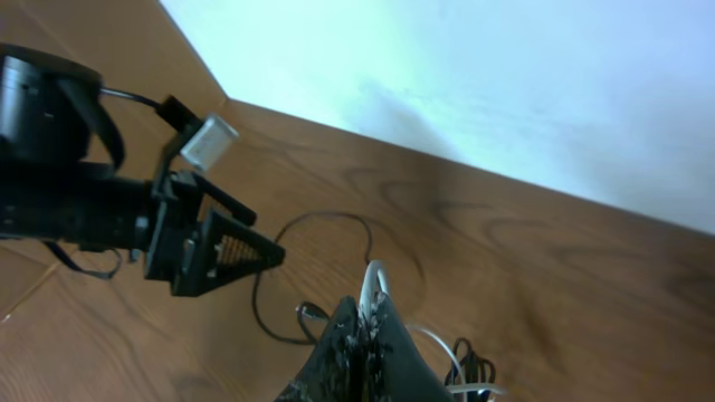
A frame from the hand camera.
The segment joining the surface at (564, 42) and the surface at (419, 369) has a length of 45.2cm.
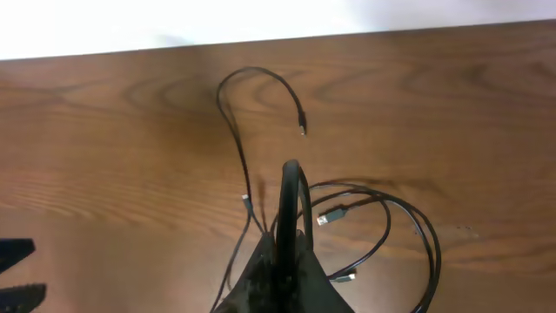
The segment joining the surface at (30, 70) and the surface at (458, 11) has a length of 89.6cm.
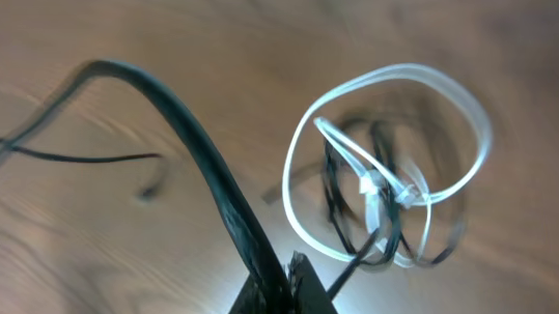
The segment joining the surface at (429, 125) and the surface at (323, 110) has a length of 12.3cm.
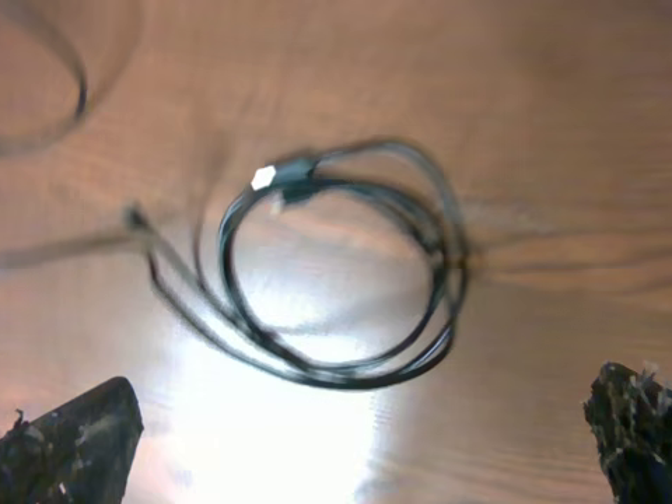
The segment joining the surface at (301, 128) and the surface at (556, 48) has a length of 18.2cm.
